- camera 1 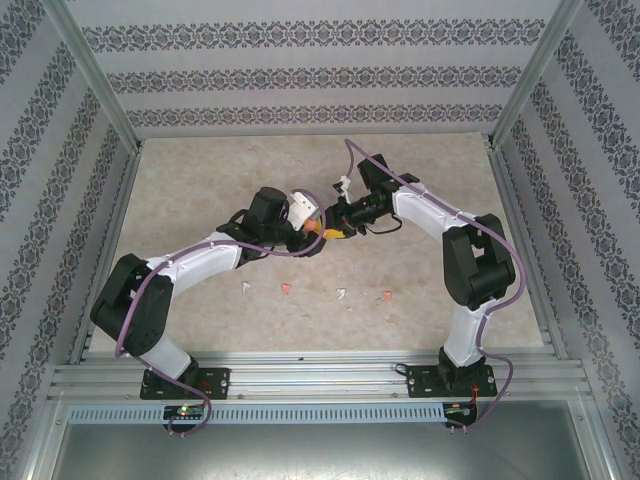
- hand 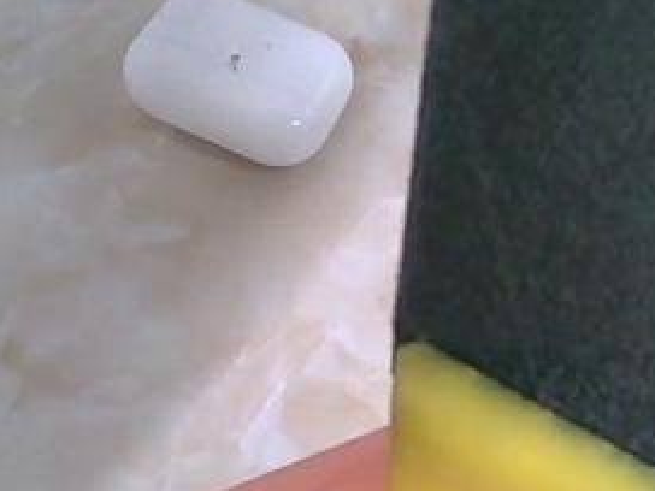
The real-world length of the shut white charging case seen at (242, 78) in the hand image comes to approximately 6.0 centimetres.
